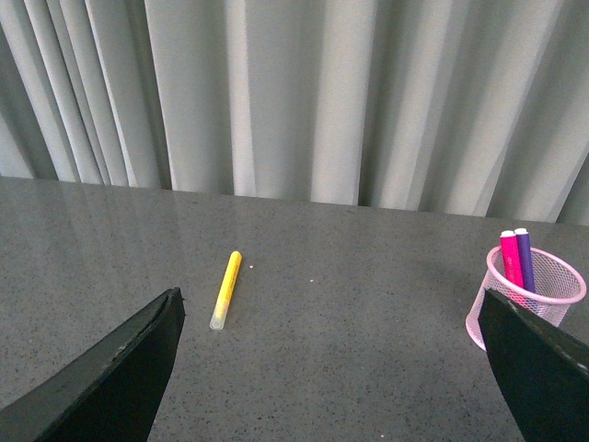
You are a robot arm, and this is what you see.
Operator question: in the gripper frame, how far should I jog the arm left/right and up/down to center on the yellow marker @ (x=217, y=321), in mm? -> 96 millimetres to the left, then 233 millimetres down
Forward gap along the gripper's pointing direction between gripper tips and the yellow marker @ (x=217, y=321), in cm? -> about 23.0 centimetres
